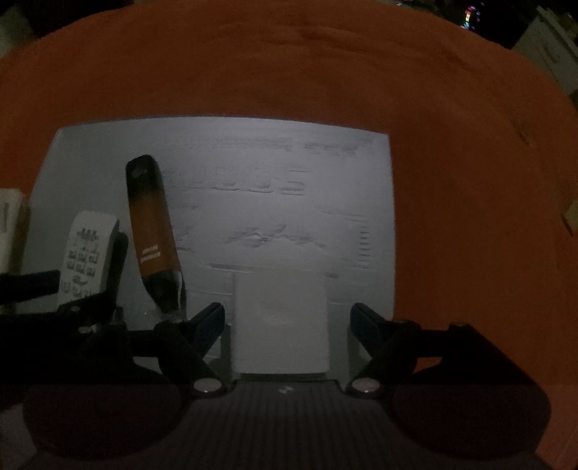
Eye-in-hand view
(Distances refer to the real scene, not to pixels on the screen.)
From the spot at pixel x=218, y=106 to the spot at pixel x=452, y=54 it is 0.388 metres.
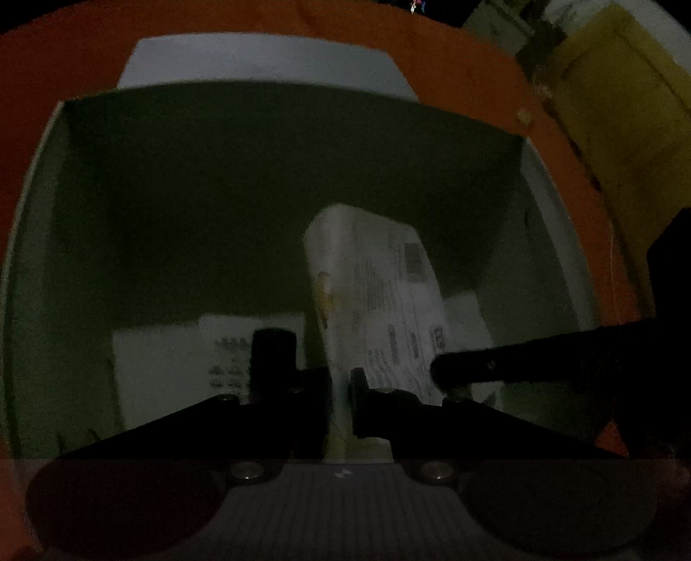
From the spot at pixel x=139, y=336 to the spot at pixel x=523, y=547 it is 0.246 metres.
